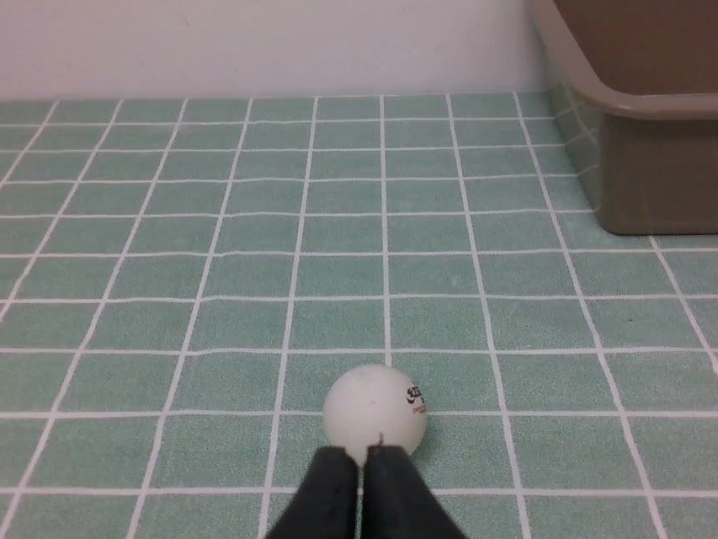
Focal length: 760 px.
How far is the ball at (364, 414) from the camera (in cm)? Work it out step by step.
Real span ≈ 3.8 cm
Edge pixels: (324, 425), (424, 400)
Span in the image = √((424 - 324)² + (425 - 400)²) = 103 px
Distance = focal length × real span / span in the image = 760 × 3.8 / 103 = 28.0 cm
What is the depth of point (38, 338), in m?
0.347
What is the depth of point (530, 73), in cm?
53.3
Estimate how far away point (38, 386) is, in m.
0.323
